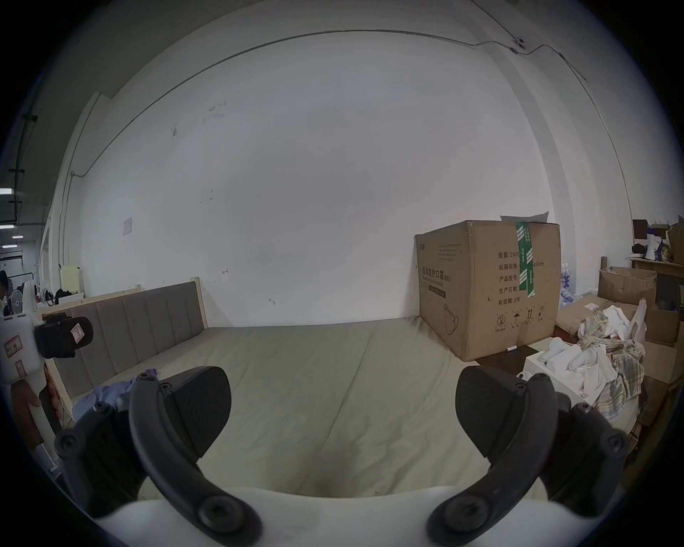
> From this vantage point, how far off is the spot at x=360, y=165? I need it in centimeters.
approx. 114.3cm
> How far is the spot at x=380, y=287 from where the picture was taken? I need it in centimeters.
approx. 121.4cm
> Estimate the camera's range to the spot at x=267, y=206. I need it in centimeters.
approx. 120.4cm
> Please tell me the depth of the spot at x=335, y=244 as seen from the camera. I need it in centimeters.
approx. 120.4cm
